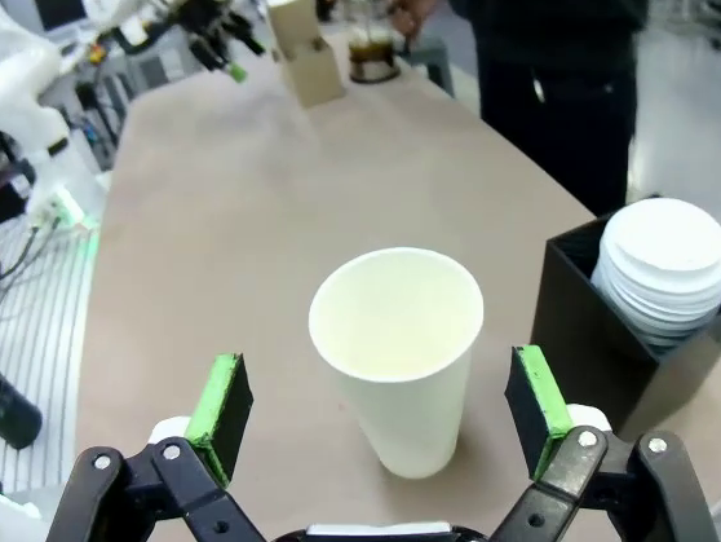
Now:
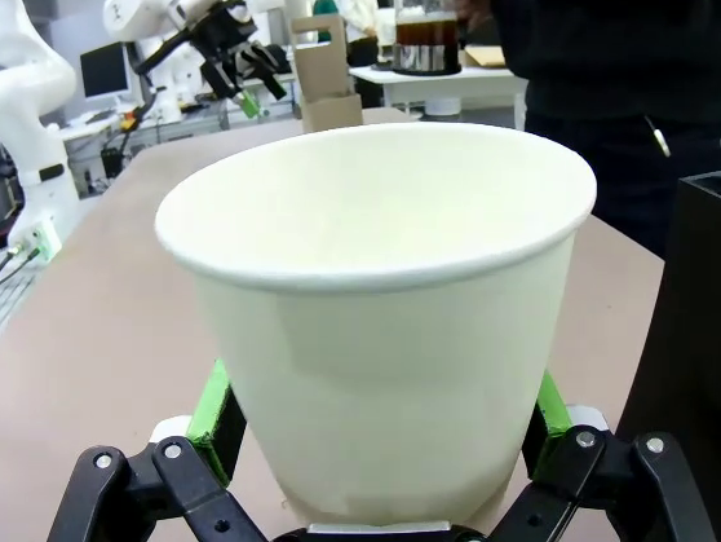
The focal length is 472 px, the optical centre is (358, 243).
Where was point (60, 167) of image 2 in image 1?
[64, 140]
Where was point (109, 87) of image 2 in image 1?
[68, 19]
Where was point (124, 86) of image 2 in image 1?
[84, 15]
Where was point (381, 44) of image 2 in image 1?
out of view
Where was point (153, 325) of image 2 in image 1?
[214, 296]
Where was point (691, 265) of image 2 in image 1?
[554, 287]
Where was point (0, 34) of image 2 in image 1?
out of view
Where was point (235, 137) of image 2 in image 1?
[218, 81]
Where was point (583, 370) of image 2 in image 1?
[513, 308]
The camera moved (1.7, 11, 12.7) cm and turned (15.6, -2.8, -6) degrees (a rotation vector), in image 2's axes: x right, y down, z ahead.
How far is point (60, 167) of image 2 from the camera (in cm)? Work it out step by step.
Match in image 1: (64, 140)
Lens distortion: too large to triangulate
Depth: about 78.6 cm
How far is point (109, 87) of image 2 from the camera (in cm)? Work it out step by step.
Match in image 1: (68, 19)
Lens distortion: too large to triangulate
Depth: about 278.2 cm
